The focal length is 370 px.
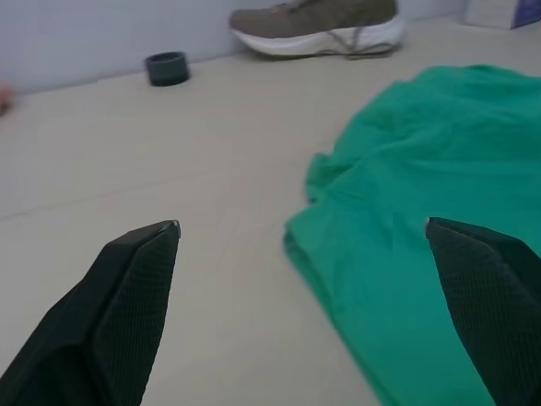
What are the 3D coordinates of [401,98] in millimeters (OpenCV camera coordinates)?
(93, -75, 256)

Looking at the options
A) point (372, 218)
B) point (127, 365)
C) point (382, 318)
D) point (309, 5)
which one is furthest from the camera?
point (309, 5)

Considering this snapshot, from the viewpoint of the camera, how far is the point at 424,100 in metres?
0.247

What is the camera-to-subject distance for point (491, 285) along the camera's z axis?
7.3 cm

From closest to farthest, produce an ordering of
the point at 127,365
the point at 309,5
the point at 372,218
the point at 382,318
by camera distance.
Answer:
the point at 127,365, the point at 382,318, the point at 372,218, the point at 309,5

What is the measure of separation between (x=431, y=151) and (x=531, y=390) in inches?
7.87

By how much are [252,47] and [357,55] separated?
16.6cm

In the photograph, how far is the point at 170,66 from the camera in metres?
0.536

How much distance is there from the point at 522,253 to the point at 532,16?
0.699m

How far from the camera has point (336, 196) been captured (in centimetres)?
24.8

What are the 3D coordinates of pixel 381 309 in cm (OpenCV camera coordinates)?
(5.7, 5.5, 18.6)

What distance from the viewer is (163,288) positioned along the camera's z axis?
9.1cm

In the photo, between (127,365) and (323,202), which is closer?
(127,365)

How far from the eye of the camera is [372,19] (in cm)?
52.2

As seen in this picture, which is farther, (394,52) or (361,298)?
(394,52)

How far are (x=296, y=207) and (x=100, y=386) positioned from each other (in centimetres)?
22.3

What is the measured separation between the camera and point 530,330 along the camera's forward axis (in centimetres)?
6.3

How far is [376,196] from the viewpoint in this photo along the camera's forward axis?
23.7cm

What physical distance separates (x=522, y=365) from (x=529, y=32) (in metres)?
0.688

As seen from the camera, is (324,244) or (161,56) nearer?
(324,244)

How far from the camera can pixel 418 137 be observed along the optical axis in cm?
24.0

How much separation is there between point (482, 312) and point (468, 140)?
194mm

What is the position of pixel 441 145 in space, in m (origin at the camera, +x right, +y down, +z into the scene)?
(0.114, -0.039, 0.240)
